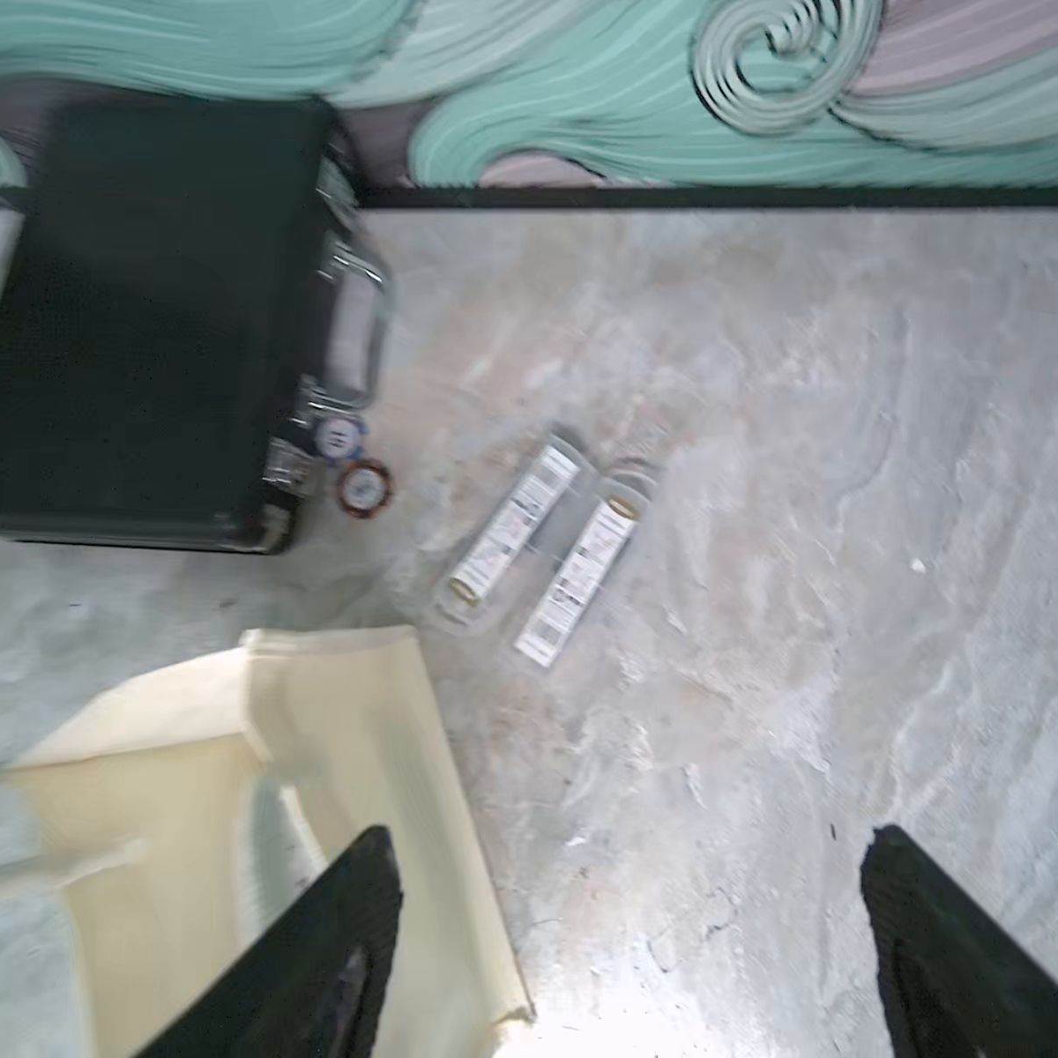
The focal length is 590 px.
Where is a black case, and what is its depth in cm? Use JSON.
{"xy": [143, 391], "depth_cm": 37.2}
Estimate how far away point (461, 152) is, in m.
0.48
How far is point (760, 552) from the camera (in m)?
0.40
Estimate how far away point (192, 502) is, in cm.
35.4
